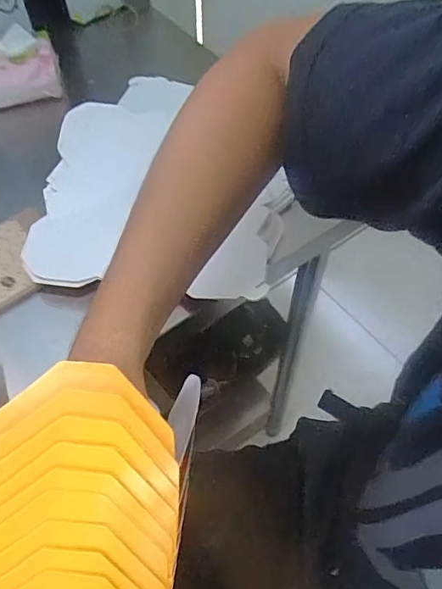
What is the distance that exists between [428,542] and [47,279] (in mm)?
393

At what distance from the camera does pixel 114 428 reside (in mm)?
243

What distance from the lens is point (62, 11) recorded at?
787 millimetres

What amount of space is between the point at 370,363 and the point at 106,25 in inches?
41.10

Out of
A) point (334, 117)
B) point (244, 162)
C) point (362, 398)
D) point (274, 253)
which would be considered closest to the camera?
point (334, 117)

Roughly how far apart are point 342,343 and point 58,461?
4.241 feet

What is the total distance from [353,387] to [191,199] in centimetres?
113.0

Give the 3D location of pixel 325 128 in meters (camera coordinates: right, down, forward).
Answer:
(0.060, -0.095, 0.312)

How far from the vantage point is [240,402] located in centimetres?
114.7

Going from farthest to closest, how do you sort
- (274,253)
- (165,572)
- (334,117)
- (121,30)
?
(121,30) > (274,253) > (334,117) > (165,572)

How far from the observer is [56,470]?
233 millimetres

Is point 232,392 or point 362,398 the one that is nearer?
point 232,392

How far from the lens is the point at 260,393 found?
116.4cm

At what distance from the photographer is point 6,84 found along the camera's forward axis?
0.686 metres

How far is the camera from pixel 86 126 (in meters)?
0.625

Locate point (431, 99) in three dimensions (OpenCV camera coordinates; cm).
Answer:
(9.9, -9.1, 25.9)

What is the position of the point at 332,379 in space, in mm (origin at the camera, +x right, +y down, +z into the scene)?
(300, 236, 1401)

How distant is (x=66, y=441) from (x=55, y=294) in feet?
1.014

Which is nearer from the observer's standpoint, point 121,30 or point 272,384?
point 121,30

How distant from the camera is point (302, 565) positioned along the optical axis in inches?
16.27

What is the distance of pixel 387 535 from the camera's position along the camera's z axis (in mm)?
316

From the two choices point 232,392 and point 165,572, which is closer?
point 165,572

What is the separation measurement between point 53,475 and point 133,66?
2.459ft
